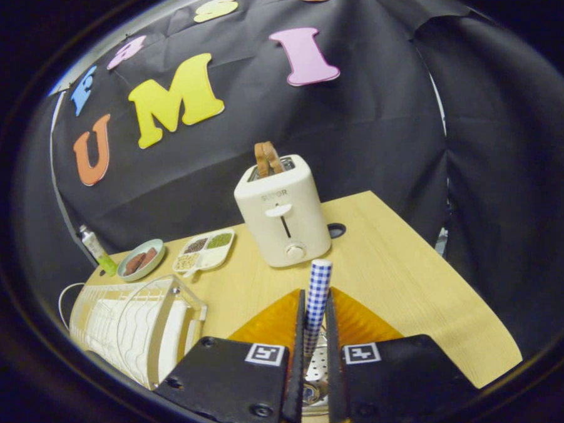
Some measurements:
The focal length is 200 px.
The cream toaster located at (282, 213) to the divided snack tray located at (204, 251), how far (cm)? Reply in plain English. The distance separating the cream toaster located at (282, 213) and the divided snack tray located at (204, 251) is roughly 28.2 centimeters.
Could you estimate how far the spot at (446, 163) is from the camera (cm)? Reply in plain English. The range from the camera to the spot at (446, 163) is 51.9 centimeters.
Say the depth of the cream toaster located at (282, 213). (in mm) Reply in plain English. From the viewpoint of this photo, the cream toaster located at (282, 213) is 271 millimeters away.
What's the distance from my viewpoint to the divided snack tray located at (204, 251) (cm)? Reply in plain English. Along the camera's viewing axis, the divided snack tray located at (204, 251) is 45.0 centimeters out.
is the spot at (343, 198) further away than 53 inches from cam No.
